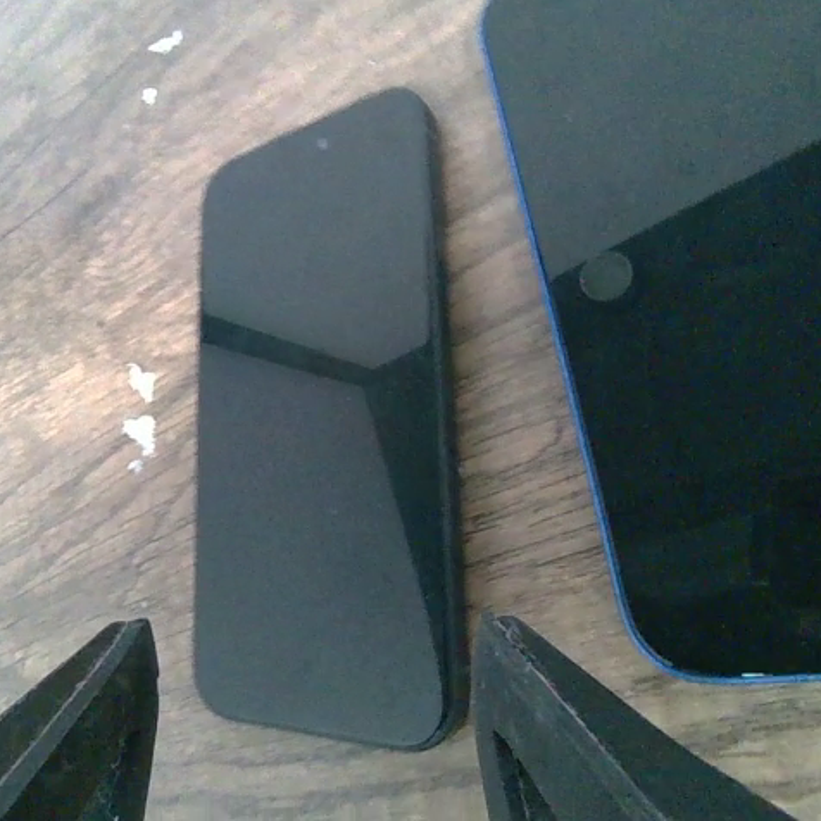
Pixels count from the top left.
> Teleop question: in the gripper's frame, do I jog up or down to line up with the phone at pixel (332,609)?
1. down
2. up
1
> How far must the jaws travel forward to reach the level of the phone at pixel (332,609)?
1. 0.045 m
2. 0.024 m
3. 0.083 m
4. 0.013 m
1
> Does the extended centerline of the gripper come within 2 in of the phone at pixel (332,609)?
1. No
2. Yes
2
